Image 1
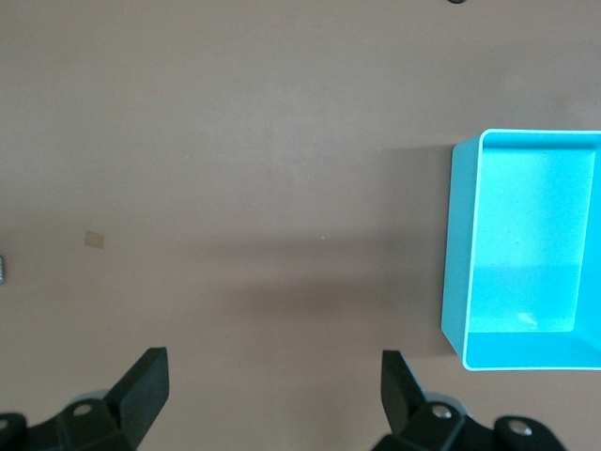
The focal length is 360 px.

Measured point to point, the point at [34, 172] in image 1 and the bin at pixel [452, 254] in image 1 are sixty-four centimetres apart.
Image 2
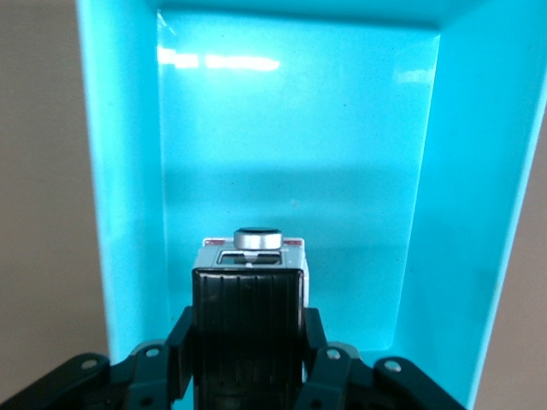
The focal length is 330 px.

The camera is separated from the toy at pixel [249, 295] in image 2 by twelve centimetres.
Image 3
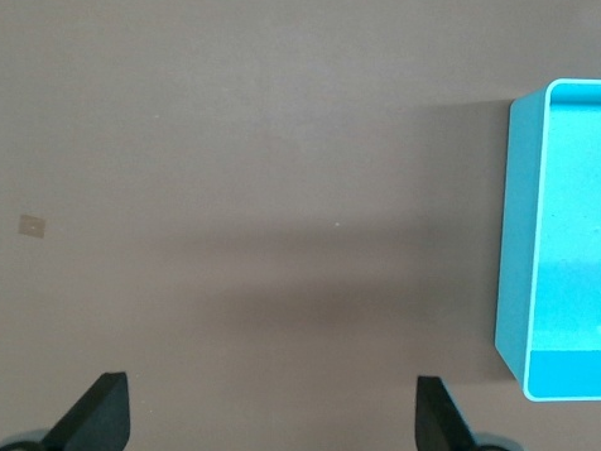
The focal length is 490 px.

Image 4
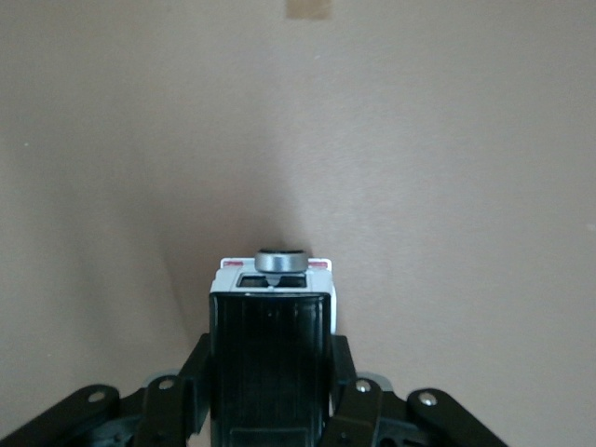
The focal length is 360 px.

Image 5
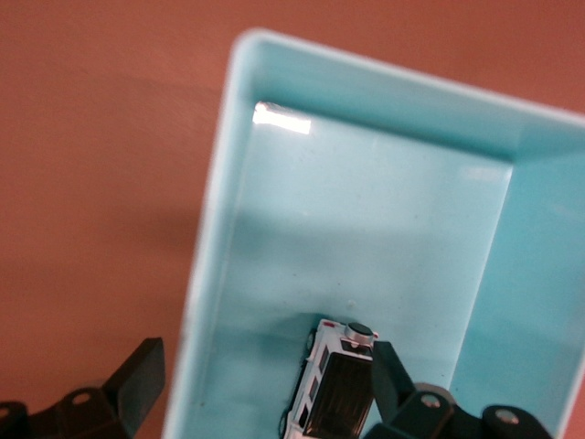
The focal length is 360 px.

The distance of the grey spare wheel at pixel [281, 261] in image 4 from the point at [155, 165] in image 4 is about nine centimetres.
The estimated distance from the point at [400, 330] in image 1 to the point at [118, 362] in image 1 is forty-six centimetres.
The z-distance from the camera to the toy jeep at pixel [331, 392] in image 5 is twenty-five centimetres.
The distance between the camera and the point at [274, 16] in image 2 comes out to twenty-four centimetres.
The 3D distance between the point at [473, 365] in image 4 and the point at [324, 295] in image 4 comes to twelve centimetres.
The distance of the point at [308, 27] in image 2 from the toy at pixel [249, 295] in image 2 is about twenty-one centimetres.
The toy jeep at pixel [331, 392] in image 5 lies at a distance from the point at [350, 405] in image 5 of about two centimetres.
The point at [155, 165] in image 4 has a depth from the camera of eighteen centimetres.
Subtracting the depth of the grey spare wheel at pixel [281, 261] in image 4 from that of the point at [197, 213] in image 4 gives four centimetres.
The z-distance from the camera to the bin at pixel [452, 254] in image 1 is fifty-four centimetres.
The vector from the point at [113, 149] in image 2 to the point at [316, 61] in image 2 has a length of sixteen centimetres.
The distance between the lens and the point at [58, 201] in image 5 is twenty-seven centimetres.
